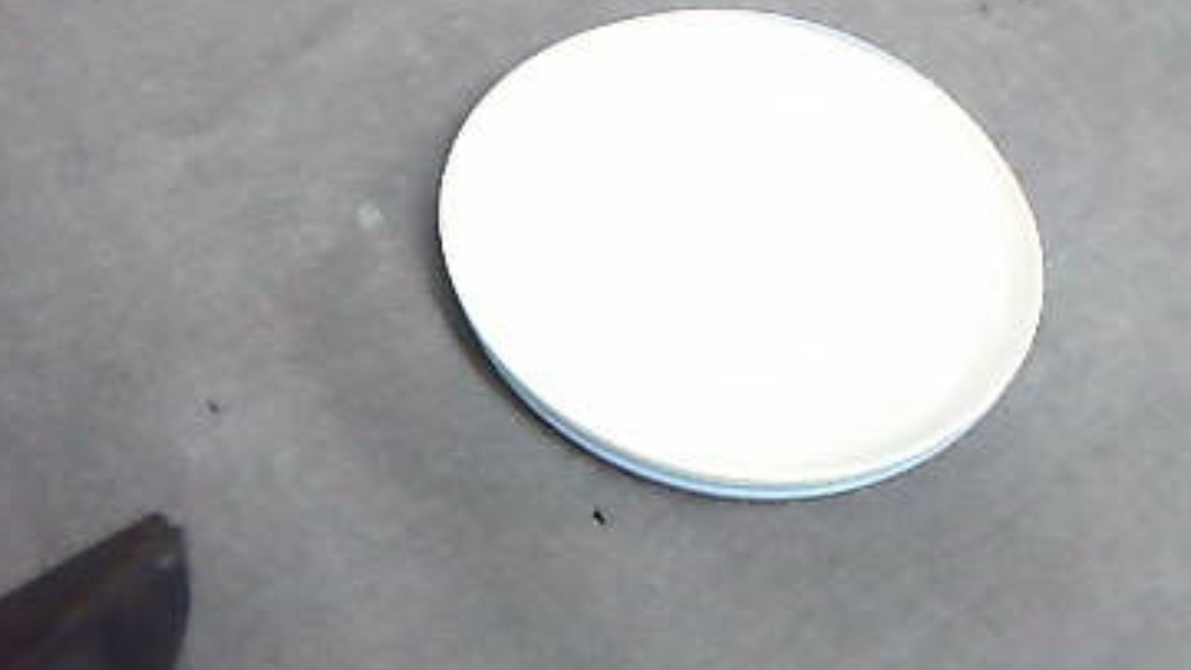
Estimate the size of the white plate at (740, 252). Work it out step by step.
True size ≈ 20.5 cm
Opposite edges: (447, 254), (1040, 254)
Apparent size = 1040 − 447 = 593 px
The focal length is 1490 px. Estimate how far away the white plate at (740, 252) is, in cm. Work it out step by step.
Distance = focal length × true size / apparent size = 1490 × 20.5 / 593 = 51.5 cm
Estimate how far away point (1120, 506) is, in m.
0.488
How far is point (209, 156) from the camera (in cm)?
52.1
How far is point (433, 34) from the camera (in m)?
0.570
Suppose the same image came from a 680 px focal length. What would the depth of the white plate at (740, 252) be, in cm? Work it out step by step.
Distance = focal length × true size / apparent size = 680 × 20.5 / 593 = 23.5 cm
